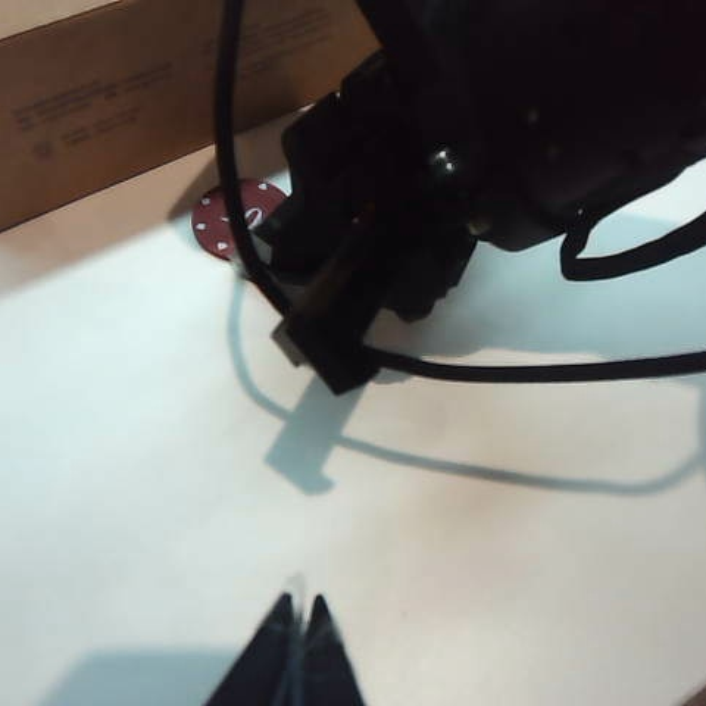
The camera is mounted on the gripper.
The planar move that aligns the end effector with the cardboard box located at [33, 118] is 10.1cm to the left and 4.0cm up.
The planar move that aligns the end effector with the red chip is 3.2cm to the left and 0.8cm up.
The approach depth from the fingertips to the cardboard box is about 16.5cm.
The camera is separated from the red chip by 25.6cm.
